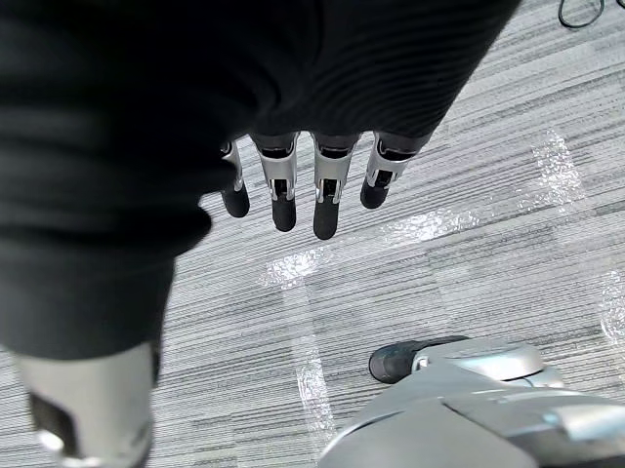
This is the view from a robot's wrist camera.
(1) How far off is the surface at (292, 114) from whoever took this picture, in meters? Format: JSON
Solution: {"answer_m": 0.066}
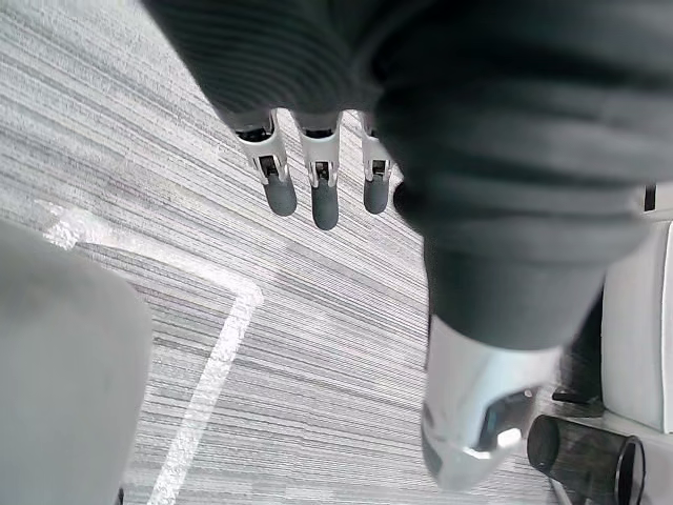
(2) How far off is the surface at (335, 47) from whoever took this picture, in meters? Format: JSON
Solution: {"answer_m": 0.059}
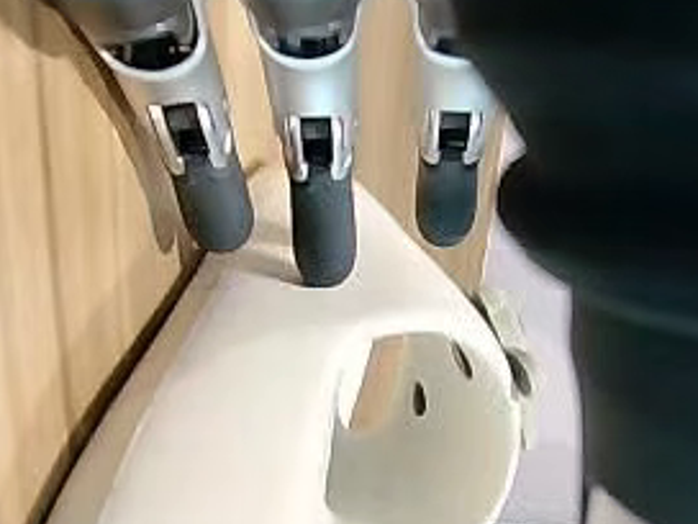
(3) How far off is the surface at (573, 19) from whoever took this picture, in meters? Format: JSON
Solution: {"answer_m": 0.058}
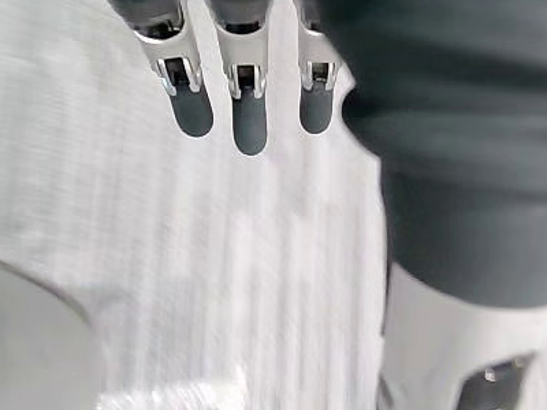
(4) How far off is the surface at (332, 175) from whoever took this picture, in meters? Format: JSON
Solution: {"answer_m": 0.716}
